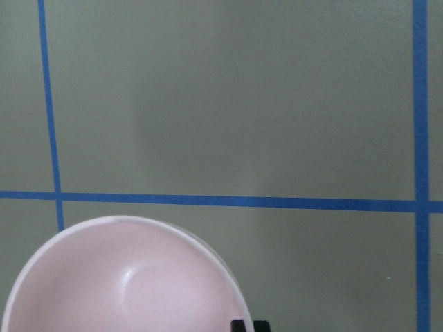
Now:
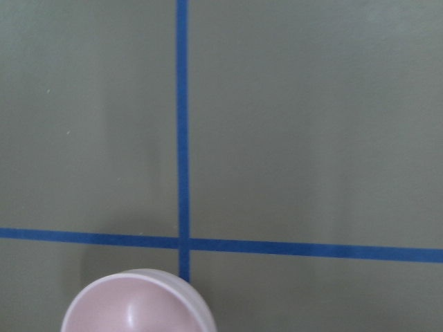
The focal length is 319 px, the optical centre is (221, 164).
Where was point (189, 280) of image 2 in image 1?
[61, 221]
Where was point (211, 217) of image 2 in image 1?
[70, 178]
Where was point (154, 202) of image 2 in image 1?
[39, 169]
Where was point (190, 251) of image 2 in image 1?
[63, 201]
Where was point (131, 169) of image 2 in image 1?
[26, 147]
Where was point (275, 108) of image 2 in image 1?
[101, 102]
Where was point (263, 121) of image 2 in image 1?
[95, 111]
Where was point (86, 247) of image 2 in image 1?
[5, 200]
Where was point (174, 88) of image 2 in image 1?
[45, 91]
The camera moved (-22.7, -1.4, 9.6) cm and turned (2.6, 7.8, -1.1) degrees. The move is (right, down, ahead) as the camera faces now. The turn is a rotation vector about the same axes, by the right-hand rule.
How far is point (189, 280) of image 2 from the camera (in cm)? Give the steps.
Same point in image 1: (61, 221)
Lens distortion: small
Without the rotation = (61, 221) rotated by (-2.6, -7.8, 1.1) degrees = (-1, 238)
Disparity in x = -1 - 189 = -190 px
Pixels from centre = -1 - 221 = -222 px
Depth = (focal length * move right - pixels from centre * move ahead) / disparity = (319 * (-22.7) - (-222) * 9.6) / (-190) = (-7241.3 - (-2131.2)) / (-190) = -5110.1 / (-190) = 26.9 cm
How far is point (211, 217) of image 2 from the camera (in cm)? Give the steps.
Same point in image 1: (70, 178)
Lens distortion: small
Without the rotation = (70, 178) rotated by (-2.6, -7.8, 1.1) degrees = (12, 191)
Disparity in x = 12 - 211 = -199 px
Pixels from centre = 12 - 221 = -209 px
Depth = (focal length * move right - pixels from centre * move ahead) / disparity = (319 * (-22.7) - (-209) * 9.6) / (-199) = (-7241.3 - (-2006.4)) / (-199) = -5234.9 / (-199) = 26.3 cm
